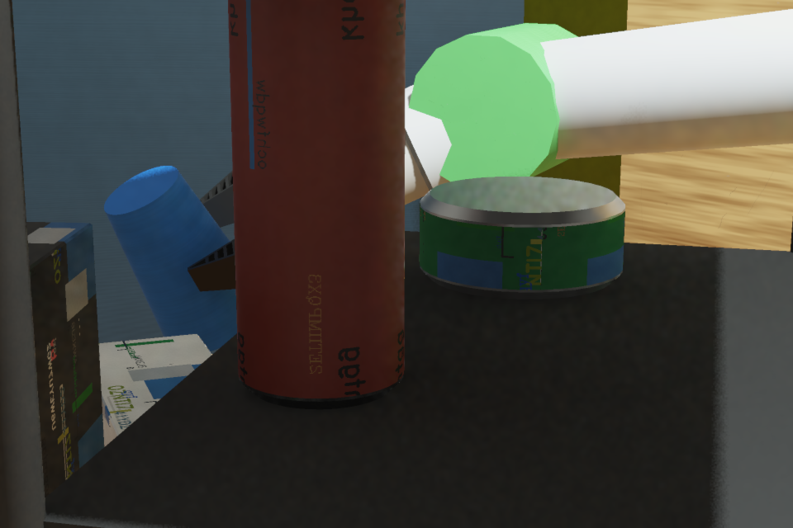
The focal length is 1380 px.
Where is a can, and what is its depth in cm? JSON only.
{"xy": [521, 237], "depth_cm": 53.2}
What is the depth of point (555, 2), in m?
2.628
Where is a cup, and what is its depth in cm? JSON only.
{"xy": [166, 251], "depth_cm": 89.0}
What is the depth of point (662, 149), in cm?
83.6
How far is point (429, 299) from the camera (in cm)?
54.1
